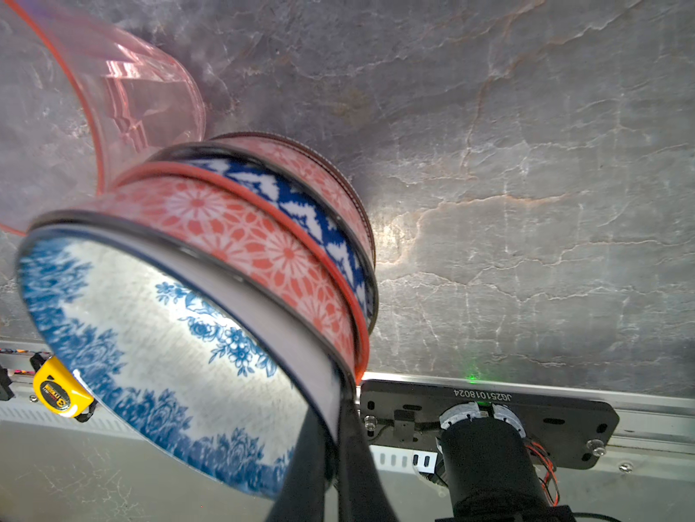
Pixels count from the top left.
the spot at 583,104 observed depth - 6 inches
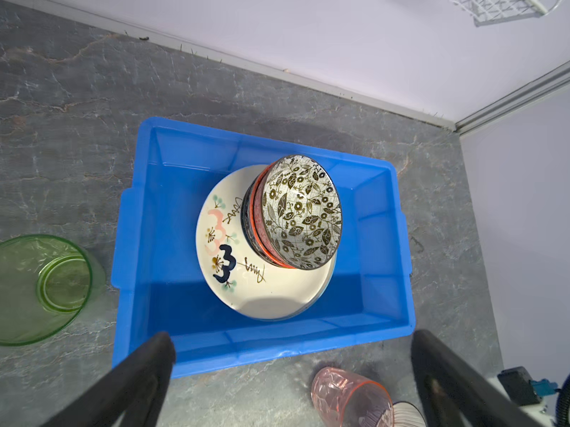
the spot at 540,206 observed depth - 21 inches
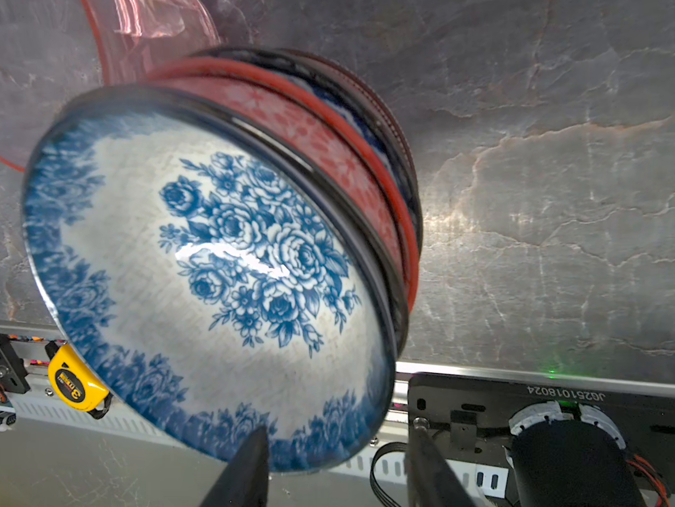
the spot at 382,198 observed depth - 4 inches
